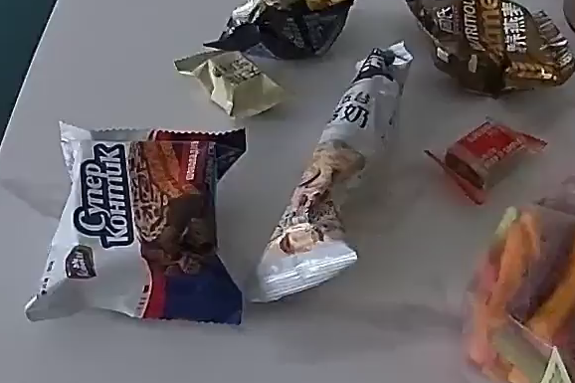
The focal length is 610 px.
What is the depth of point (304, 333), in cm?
22.8
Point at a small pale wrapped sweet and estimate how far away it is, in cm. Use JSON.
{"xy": [232, 82], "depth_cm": 29.0}
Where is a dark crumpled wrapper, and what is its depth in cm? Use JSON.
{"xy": [291, 22], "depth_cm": 30.5}
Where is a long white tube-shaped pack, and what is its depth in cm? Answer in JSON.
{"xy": [336, 181], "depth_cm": 22.7}
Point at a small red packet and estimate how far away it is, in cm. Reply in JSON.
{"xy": [485, 156], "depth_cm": 27.2}
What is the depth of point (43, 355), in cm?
21.4
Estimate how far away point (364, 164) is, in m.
0.239
